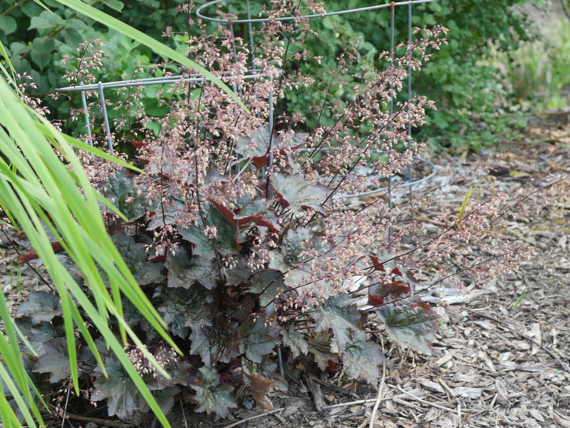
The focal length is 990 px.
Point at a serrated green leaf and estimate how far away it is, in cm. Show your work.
Location: (410, 324)
Opposite edges: (381, 306), (434, 339)
Apparent size = sqrt((434 - 381)^2 + (339 - 306)^2) = 62 px
Physical size ≈ 8.1 cm
Distance from the camera = focal length * physical size / apparent size = 990 * 8.1 / 62 = 129.3 cm
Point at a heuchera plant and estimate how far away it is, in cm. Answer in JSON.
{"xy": [258, 218], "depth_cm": 116.6}
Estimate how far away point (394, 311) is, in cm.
129.0
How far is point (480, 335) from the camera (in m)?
1.42
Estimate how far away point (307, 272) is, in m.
1.18
